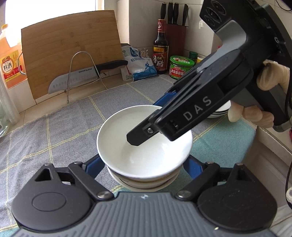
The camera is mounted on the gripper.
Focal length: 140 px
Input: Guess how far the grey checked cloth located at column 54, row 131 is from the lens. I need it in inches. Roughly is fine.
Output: 11 in.
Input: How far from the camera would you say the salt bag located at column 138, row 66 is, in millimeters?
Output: 493 mm.
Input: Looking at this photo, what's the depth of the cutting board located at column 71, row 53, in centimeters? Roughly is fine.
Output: 35 cm.
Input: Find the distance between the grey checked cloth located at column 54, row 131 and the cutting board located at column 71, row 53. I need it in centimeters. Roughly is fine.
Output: 25 cm.
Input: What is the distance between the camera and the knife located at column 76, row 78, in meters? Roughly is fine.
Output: 0.38 m.
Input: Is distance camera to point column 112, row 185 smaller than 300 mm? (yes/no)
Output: Yes.
